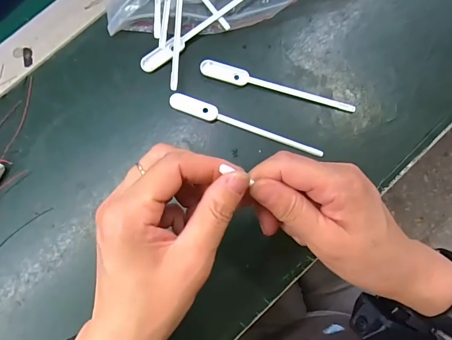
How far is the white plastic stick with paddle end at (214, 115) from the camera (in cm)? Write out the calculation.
Opposite edges: (169, 97), (323, 155)
Real span: about 14.9 cm
Span in the image = sqrt((323 - 169)^2 + (155 - 97)^2) = 165 px
Focal length: about 350 px
Depth = focal length * real span / span in the image = 350 * 14.9 / 165 = 31.6 cm
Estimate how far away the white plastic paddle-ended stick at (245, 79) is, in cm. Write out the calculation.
Opposite edges: (200, 65), (355, 111)
Real span: about 14.8 cm
Span in the image = sqrt((355 - 200)^2 + (111 - 65)^2) = 162 px
Depth = focal length * real span / span in the image = 350 * 14.8 / 162 = 32.0 cm
